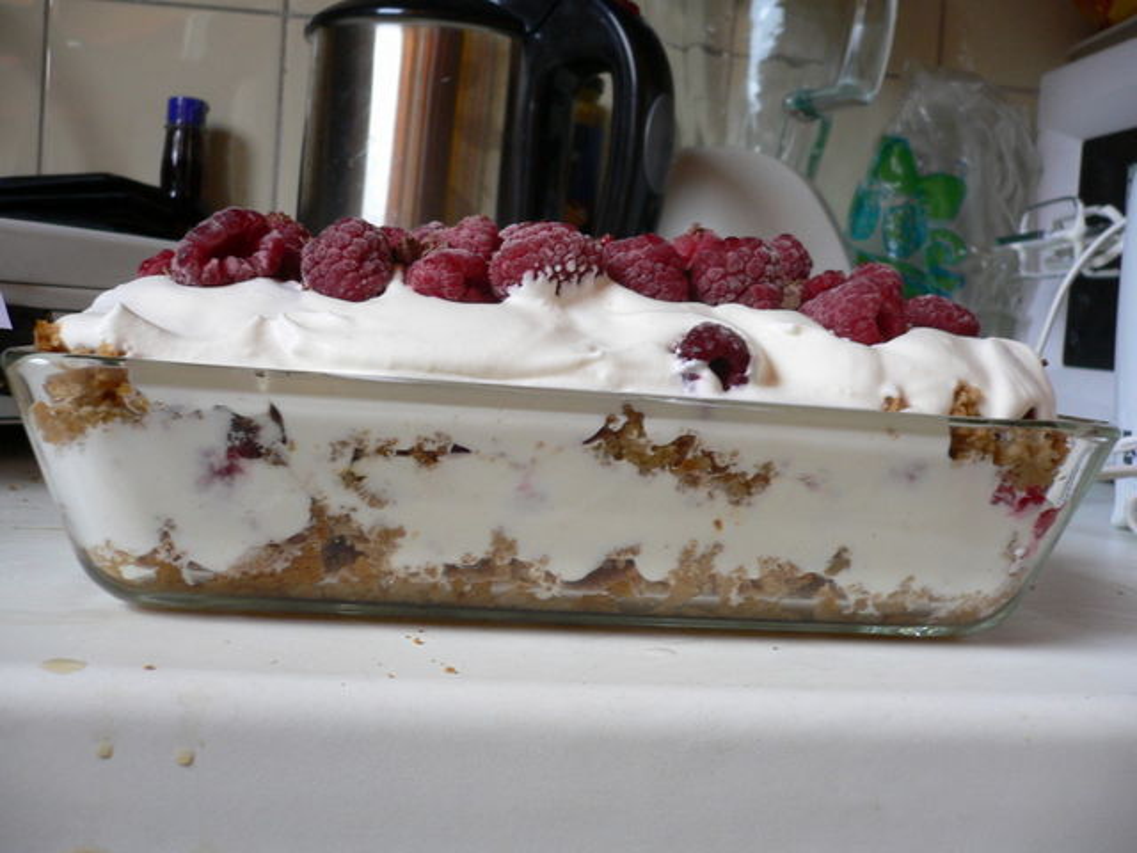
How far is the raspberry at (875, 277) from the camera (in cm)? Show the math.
Endpoints: (853, 268), (904, 291)
Physical size ≈ 1.5 cm
Size in pixels = √((904 - 853)² + (291 - 268)²) = 56 px
Focal length ≈ 1150 px
Depth = focal length · physical size / size in pixels = 1150 · 1.5 / 56 = 30.8 cm
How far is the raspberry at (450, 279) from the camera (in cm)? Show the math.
Endpoints: (405, 274), (489, 280)
Physical size ≈ 2.1 cm
Size in pixels = √((489 - 405)² + (280 - 274)²) = 84 px
Depth = focal length · physical size / size in pixels = 1150 · 2.1 / 84 = 28.8 cm
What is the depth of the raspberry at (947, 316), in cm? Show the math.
Endpoints: (906, 308), (978, 320)
Physical size ≈ 2.0 cm
Size in pixels = √((978 - 906)² + (320 - 308)²) = 73 px
Depth = focal length · physical size / size in pixels = 1150 · 2.0 / 73 = 31.5 cm
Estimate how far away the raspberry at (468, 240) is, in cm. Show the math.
Endpoints: (441, 238), (501, 238)
Physical size ≈ 1.6 cm
Size in pixels = 501 - 441 = 60 px
Depth = focal length · physical size / size in pixels = 1150 · 1.6 / 60 = 30.7 cm
